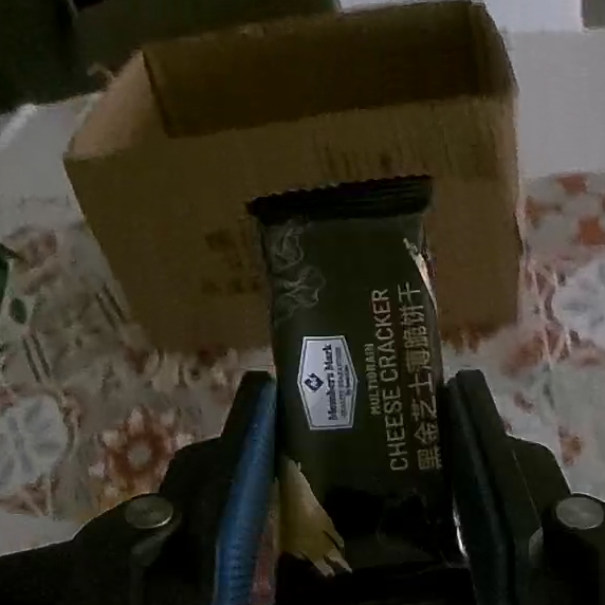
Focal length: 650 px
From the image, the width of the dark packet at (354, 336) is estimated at 30 mm.
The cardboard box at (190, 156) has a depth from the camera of 300 mm.
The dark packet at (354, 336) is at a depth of 120 mm.
